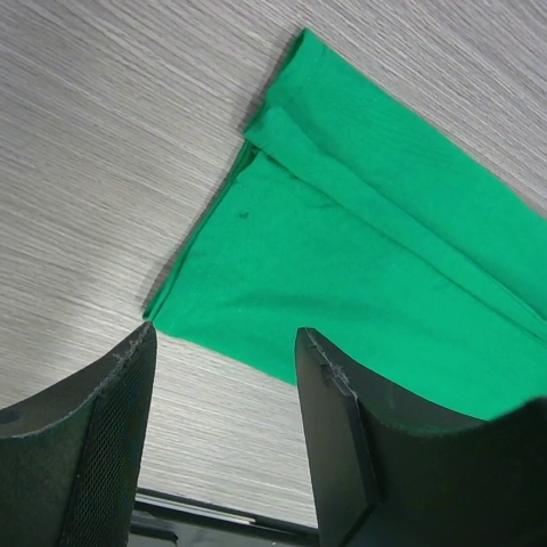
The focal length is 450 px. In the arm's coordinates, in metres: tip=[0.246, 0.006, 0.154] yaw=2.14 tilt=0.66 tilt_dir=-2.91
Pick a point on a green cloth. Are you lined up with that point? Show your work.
Green cloth: at (353, 227)
Spot straight below the gripper: (174, 247)
Gap right in the image ≈ 0.123 m
Gap up in the image ≈ 0.009 m
Image right, in the arm's axes = (cos(yaw), sin(yaw)) = (cos(2.14), sin(2.14)) = (-0.539, 0.842)
Image up, in the arm's axes = (-sin(yaw), cos(yaw)) = (-0.842, -0.539)
Move = gap right × image right + gap up × image up = 0.123 × (-0.539, 0.842) + 0.009 × (-0.842, -0.539) = (-0.074, 0.099) m
Target = tip + move = (0.246, 0.006) + (-0.074, 0.099) = (0.172, 0.105) m
Length of the move = √((-0.074)² + 0.099²) = 0.124 m
Lined up (within 0.02 m)? 0.124 ≥ 0.02, so no
